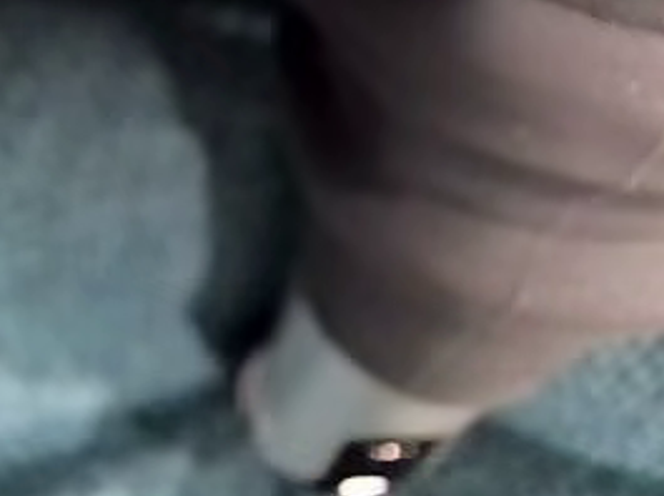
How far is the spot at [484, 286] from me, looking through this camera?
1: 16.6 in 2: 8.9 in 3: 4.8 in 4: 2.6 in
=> 4
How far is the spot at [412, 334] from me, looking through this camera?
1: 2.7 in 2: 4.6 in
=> 1
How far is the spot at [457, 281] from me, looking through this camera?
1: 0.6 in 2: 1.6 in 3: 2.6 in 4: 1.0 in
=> 3
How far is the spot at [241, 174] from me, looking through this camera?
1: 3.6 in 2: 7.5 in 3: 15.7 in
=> 1
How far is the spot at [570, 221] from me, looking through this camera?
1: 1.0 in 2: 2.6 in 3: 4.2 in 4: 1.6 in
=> 2
